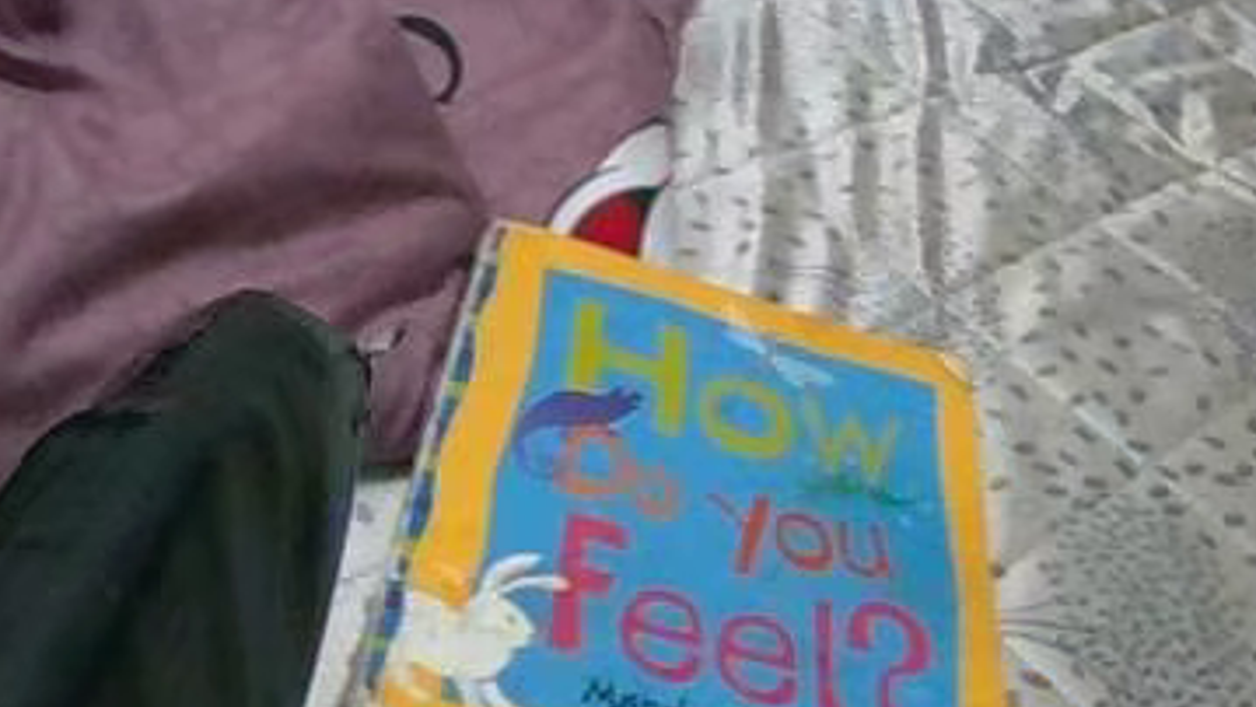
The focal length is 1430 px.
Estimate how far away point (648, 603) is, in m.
0.363
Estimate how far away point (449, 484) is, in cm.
37.0
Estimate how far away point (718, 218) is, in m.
0.524
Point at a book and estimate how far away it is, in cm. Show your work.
Position in the image: (694, 572)
Endpoints: (419, 467), (999, 638)
Span in pixels = sqrt((999 - 419)**2 + (638 - 467)**2) = 605 px
Physical span ~ 16.5 cm
Depth = focal length * physical span / span in pixels = 1430 * 16.5 / 605 = 39.0 cm
